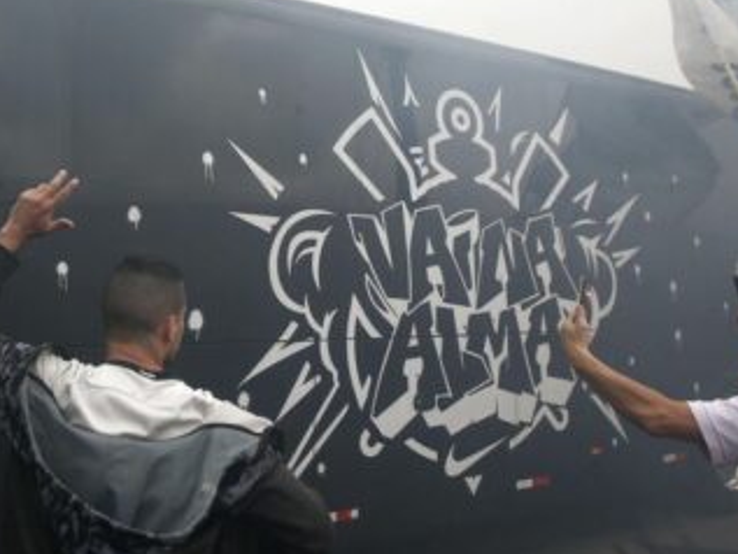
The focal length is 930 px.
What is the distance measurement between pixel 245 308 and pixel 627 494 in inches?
143

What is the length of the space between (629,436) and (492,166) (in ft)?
7.46

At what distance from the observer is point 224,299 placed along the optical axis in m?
4.42

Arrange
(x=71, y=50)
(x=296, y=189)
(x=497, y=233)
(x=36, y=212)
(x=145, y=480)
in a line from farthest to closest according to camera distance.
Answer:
(x=497, y=233) → (x=296, y=189) → (x=71, y=50) → (x=36, y=212) → (x=145, y=480)

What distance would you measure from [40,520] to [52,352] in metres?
0.35

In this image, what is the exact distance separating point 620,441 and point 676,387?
71cm

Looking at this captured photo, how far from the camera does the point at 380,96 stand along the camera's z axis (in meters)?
5.28

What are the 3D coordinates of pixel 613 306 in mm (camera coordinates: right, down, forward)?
(1601, 183, 6617)

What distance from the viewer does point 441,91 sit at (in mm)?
5586

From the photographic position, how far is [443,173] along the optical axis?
5.52 meters

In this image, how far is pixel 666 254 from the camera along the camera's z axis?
7034mm

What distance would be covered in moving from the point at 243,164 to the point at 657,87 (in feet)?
13.1

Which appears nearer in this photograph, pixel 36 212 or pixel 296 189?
pixel 36 212

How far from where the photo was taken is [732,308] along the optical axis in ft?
24.9

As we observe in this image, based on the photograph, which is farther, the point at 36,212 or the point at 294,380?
the point at 294,380

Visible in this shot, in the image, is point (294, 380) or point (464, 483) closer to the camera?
point (294, 380)

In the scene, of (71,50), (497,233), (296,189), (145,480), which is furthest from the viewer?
(497,233)

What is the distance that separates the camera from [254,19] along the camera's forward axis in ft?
15.8

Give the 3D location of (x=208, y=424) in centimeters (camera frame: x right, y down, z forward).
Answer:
(-31, 28, 177)

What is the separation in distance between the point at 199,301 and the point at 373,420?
48.8 inches

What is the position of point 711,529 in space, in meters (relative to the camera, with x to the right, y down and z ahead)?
(2.58, 1.93, 7.84)

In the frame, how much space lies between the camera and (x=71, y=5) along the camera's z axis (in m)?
4.06

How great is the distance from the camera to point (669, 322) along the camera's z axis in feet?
23.1
